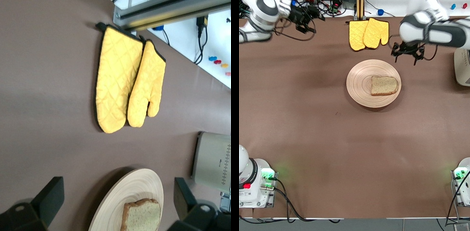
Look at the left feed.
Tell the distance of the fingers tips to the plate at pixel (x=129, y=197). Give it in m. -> 0.374 m
